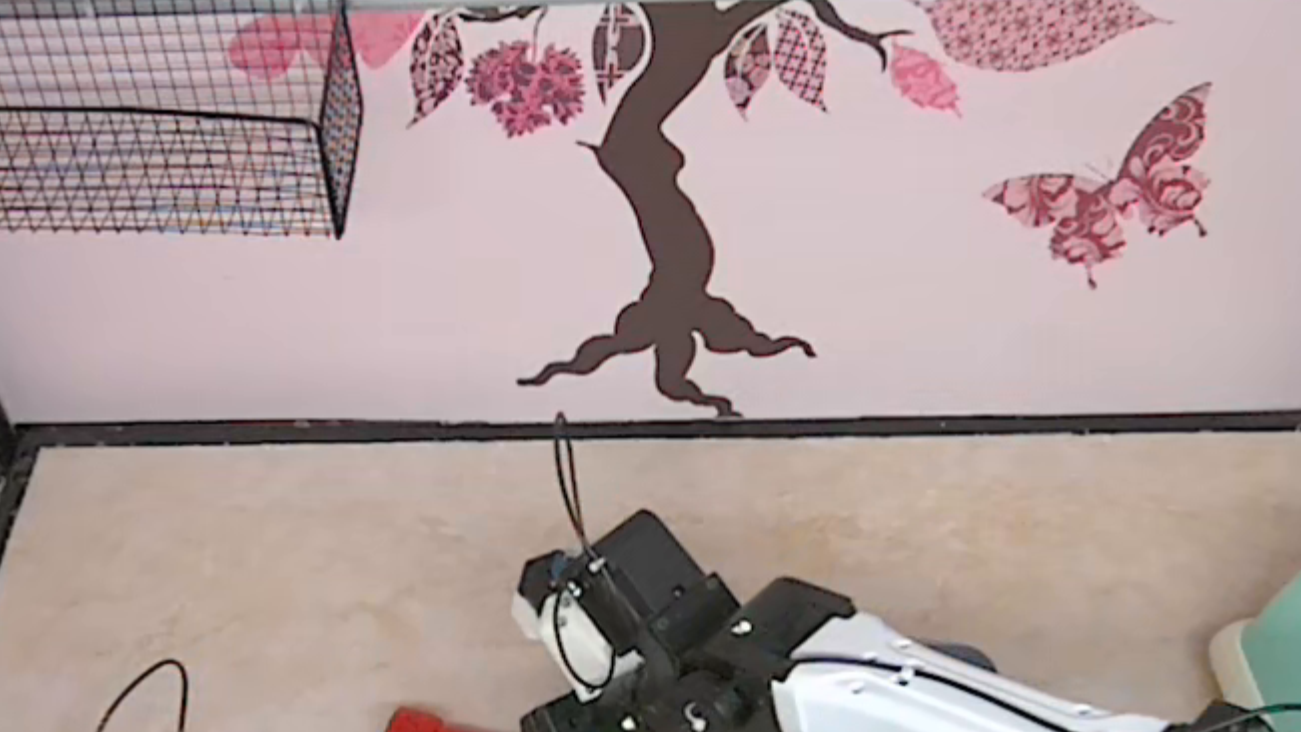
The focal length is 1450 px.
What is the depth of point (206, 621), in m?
1.115
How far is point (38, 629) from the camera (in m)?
1.110
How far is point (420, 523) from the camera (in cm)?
117.6
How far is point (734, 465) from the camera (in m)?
1.226
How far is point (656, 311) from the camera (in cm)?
120.4
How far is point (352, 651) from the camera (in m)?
1.100
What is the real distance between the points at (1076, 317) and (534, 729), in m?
0.637
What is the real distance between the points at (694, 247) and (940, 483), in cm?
28.3
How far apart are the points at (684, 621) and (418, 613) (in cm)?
41.6
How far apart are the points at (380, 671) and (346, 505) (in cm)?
17.4
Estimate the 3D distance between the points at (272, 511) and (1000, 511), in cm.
59.5
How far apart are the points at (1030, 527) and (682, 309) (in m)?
0.335
